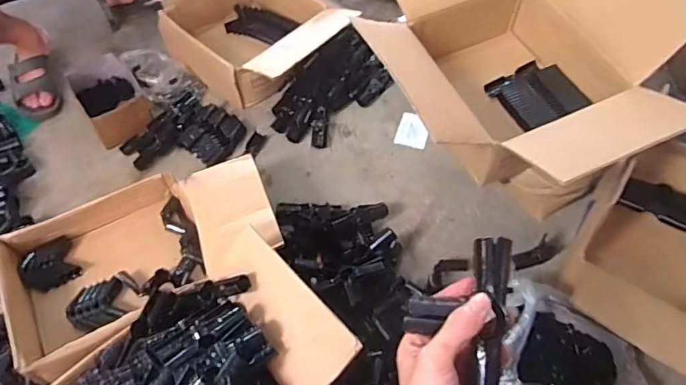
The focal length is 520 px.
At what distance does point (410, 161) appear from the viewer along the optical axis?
114.2 centimetres

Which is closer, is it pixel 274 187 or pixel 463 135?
pixel 463 135

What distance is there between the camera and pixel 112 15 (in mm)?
1386

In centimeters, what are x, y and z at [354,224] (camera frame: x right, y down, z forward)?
(1.9, 6.0, 98.6)

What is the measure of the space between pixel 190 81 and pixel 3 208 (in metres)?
0.503

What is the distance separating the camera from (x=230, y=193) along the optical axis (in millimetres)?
939

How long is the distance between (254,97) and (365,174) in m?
0.320

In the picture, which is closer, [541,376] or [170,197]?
[541,376]

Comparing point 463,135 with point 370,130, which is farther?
point 370,130

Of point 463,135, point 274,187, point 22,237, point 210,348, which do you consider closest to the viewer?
point 210,348

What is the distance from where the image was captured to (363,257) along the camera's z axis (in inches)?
36.33

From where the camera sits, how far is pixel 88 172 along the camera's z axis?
1150 mm

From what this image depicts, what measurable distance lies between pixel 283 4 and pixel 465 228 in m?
0.752

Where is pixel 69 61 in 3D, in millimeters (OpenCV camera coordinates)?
(-709, -339, 1311)

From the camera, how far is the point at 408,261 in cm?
101.2

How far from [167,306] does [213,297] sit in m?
0.083

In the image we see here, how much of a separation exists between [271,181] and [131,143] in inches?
13.86

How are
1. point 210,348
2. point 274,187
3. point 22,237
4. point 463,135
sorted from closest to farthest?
point 210,348 < point 463,135 < point 22,237 < point 274,187

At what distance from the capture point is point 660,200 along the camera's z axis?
100.4 cm

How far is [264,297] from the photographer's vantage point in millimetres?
776

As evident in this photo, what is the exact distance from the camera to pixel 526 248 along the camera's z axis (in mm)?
1003

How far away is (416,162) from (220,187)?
43.2 centimetres

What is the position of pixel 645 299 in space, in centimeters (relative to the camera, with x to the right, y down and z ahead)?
(47.3, 17.0, 84.8)
